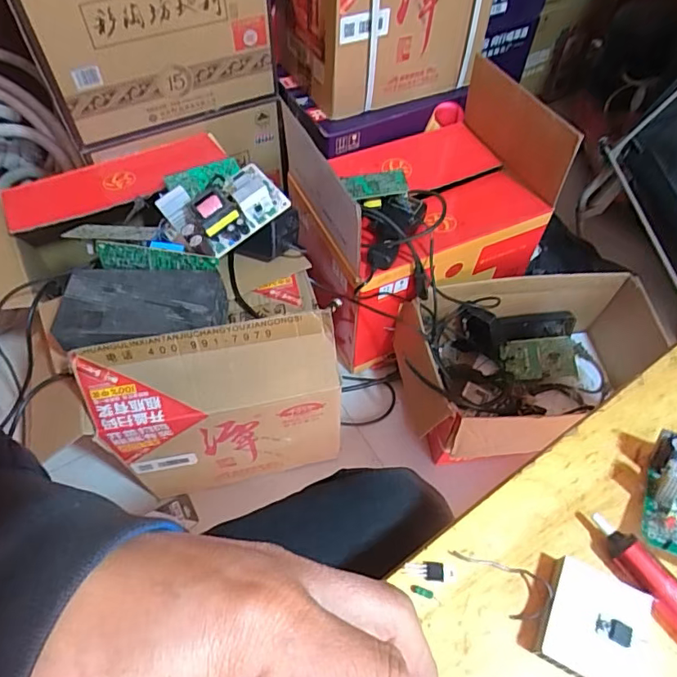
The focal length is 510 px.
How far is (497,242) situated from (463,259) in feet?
0.22

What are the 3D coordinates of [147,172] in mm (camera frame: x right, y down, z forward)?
(-350, -304, 935)

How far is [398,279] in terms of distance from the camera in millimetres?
820

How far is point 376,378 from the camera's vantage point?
101.0 cm

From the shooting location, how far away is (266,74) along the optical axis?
0.95m

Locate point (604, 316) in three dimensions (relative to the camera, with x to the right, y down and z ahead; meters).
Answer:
(0.514, -0.042, 0.984)

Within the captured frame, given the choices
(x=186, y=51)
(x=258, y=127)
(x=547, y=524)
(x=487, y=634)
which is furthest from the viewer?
(x=258, y=127)

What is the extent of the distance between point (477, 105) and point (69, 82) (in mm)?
717

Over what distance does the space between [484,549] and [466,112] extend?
3.010ft

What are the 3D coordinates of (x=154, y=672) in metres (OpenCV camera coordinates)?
(-0.051, 0.093, 0.142)

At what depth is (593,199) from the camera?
1123mm

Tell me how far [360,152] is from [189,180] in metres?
0.32

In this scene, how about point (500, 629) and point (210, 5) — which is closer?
point (500, 629)

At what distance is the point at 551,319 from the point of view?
0.97 m

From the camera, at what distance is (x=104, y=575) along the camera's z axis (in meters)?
0.15

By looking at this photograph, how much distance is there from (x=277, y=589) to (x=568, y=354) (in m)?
0.89

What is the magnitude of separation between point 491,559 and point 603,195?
1045 mm

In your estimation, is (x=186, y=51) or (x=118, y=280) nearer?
(x=118, y=280)

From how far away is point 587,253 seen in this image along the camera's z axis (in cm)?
113.0

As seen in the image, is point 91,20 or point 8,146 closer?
point 91,20

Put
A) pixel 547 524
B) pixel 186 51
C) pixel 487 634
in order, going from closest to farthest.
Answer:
pixel 487 634 < pixel 547 524 < pixel 186 51

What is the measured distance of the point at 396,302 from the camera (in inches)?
34.62

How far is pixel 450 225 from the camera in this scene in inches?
33.86
